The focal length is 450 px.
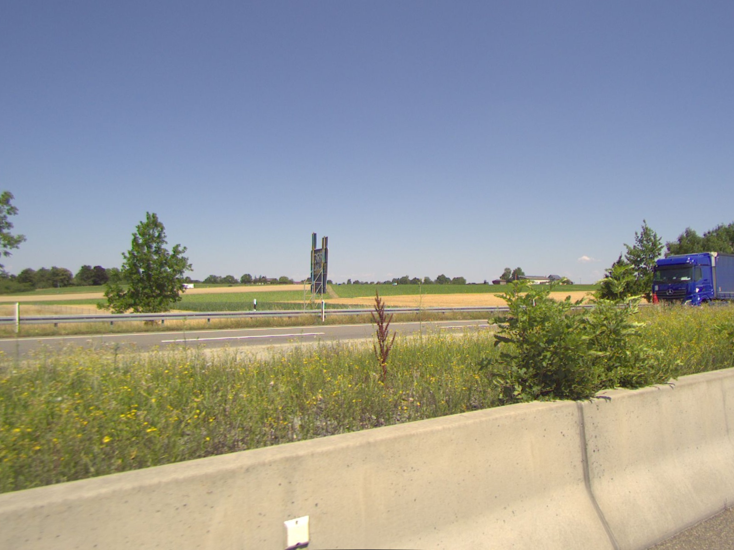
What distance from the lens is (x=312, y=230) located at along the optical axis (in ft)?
89.0

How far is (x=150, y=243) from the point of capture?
2324 cm

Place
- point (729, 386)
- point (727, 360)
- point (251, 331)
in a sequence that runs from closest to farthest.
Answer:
point (729, 386)
point (727, 360)
point (251, 331)

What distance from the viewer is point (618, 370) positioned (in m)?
2.76

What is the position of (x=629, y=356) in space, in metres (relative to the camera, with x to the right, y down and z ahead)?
(1.82, 0.55, 3.12)

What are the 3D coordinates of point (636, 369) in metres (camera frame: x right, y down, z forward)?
(1.82, 0.61, 3.02)

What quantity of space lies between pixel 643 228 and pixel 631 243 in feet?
6.38

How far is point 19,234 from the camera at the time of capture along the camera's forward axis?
67.2 feet

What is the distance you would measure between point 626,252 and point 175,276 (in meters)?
40.8

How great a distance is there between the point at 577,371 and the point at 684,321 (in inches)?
170

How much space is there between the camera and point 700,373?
3.39 meters

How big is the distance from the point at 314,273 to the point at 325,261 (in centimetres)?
130

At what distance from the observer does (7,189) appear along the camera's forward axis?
809 inches

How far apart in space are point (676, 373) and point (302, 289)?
24454 mm

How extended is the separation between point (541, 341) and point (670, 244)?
55.6 m

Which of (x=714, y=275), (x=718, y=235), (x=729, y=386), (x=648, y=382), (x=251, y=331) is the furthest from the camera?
(x=718, y=235)

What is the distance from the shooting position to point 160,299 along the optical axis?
2216cm

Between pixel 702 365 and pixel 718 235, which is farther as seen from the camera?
pixel 718 235

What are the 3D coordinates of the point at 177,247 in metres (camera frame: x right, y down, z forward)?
(-10.05, -1.38, 24.02)

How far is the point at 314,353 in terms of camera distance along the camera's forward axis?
14.0ft

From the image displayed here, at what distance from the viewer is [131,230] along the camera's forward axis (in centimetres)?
2171

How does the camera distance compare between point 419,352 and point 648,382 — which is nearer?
point 648,382

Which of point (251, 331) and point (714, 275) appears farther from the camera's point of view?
point (714, 275)
